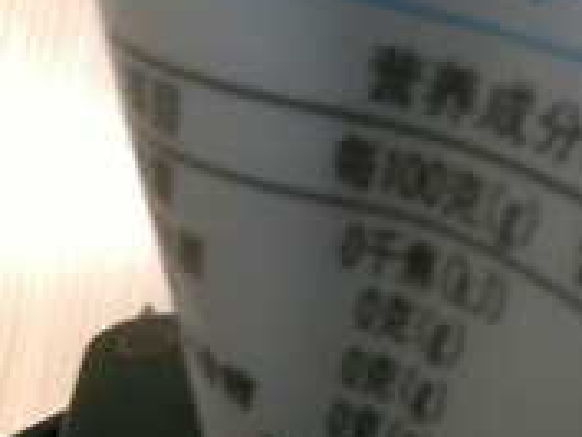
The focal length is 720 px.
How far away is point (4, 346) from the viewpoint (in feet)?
0.787

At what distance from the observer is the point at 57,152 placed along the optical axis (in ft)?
0.859

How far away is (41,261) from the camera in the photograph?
0.849 feet

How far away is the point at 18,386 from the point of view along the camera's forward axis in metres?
0.249

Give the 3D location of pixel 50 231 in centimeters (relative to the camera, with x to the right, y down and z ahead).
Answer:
(-8.1, 0.4, 26.3)

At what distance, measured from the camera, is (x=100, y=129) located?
293 millimetres

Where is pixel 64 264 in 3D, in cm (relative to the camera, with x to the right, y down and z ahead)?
(-8.0, 1.6, 27.6)

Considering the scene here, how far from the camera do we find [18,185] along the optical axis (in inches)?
9.36

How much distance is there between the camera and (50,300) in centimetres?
27.0

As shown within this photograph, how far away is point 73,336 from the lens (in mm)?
291

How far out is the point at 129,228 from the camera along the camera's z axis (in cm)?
33.8
